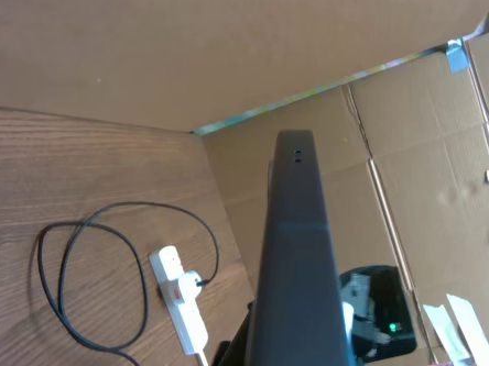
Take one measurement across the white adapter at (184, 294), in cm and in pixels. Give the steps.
Physical size ≈ 20.9 cm
Edges: (167, 246), (203, 347)
Size in pixels = √((203 - 167)² + (347 - 246)²) = 107 px
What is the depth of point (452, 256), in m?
0.951
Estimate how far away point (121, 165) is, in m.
0.661
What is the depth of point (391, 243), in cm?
97.4
